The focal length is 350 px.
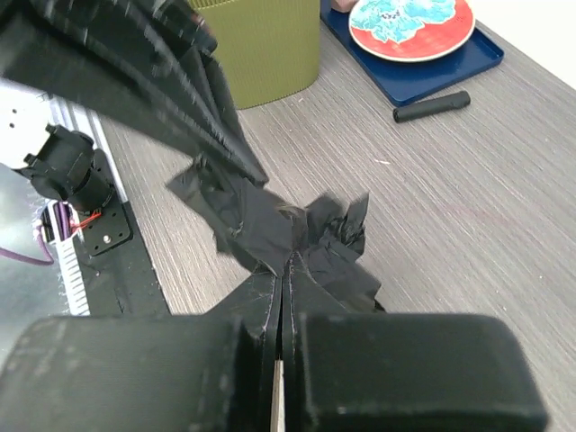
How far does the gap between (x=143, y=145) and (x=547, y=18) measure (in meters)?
0.710

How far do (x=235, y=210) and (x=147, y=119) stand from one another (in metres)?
0.059

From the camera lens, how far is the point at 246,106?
616mm

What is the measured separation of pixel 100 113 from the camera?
0.496 feet

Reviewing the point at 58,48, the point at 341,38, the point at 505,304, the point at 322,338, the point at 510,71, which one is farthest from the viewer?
the point at 341,38

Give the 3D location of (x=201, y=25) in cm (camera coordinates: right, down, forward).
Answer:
(-4.7, -10.0, 18.5)

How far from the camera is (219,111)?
199 mm

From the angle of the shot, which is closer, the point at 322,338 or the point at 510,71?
the point at 322,338

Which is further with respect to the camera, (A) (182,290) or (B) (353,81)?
(B) (353,81)

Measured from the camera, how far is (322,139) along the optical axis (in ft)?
1.874

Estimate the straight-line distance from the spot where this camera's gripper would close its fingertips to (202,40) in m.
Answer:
0.127

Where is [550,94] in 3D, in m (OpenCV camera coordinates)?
(0.414, -0.193, 0.553)

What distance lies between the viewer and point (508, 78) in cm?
57.8

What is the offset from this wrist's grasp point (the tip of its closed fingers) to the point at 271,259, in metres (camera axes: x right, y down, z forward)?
(-0.004, -0.003, -0.025)

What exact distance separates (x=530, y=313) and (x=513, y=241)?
0.093 metres

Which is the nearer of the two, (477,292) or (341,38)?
(477,292)

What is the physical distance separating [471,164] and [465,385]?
556 millimetres

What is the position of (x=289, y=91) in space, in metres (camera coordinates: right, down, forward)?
(0.000, -0.216, 0.612)

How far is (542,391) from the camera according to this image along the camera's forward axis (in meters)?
0.383

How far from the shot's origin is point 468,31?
1.969 ft

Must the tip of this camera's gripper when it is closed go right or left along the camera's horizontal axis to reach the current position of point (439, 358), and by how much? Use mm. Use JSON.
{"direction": "right", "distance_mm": 16}

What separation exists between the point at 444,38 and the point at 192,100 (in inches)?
24.00

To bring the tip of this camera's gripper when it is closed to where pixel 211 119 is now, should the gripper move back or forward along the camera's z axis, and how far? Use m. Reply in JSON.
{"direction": "forward", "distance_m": 0.020}

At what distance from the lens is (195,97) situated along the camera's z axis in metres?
0.160

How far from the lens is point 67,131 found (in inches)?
17.93

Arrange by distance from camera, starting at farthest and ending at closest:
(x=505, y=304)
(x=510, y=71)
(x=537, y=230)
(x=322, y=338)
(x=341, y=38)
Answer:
(x=341, y=38), (x=510, y=71), (x=537, y=230), (x=505, y=304), (x=322, y=338)

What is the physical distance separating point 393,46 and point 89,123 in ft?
1.899
